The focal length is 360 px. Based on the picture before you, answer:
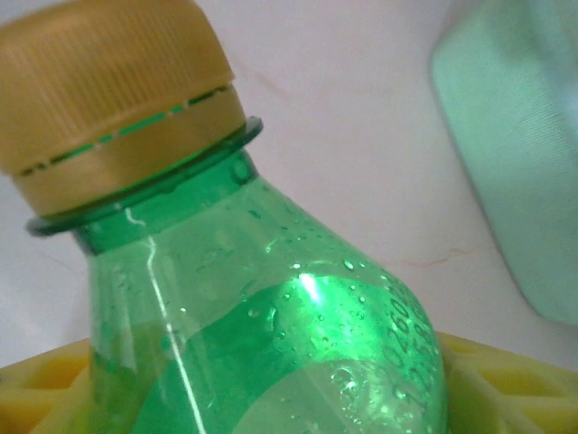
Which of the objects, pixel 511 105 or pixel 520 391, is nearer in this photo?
pixel 520 391

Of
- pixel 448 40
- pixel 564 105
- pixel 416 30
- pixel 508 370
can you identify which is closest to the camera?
pixel 508 370

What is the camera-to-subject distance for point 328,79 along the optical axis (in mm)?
231

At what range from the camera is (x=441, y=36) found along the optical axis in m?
0.24

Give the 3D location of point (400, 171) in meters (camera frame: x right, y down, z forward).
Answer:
(0.075, -0.030, 0.235)

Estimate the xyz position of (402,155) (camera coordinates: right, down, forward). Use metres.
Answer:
(0.077, -0.041, 0.236)

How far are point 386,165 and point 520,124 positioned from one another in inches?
3.03

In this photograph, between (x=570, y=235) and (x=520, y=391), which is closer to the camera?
(x=520, y=391)

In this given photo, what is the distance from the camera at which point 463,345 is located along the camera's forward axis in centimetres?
8.1

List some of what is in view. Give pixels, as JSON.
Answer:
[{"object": "green plastic bottle", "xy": [262, 307]}, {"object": "gold cap", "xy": [108, 81]}]

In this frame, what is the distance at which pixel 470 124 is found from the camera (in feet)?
0.72

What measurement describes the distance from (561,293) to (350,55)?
0.644 ft

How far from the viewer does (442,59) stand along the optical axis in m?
0.23

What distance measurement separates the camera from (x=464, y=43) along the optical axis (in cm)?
20.4

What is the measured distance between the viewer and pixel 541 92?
0.17 metres

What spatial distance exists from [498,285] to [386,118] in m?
0.14

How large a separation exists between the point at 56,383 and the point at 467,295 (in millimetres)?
237

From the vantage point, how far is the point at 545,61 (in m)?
0.16
